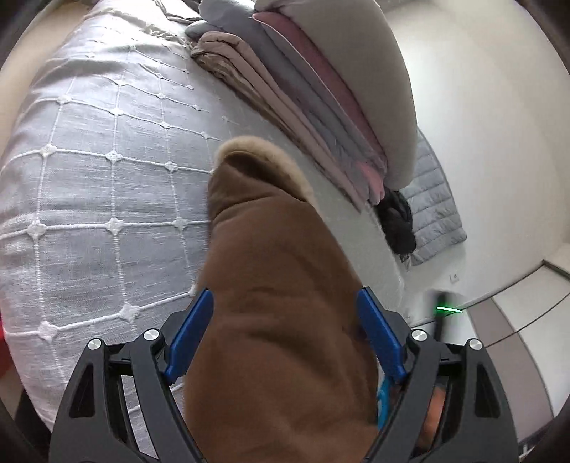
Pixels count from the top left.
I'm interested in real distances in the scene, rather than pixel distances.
What's the length of the vector from the point at (425,162) to the point at (186,334)?
Answer: Around 214.6 cm.
Can you tell if the bed at (107,185) is closer to the camera than the point at (332,144)? Reply YES or NO.
Answer: YES.
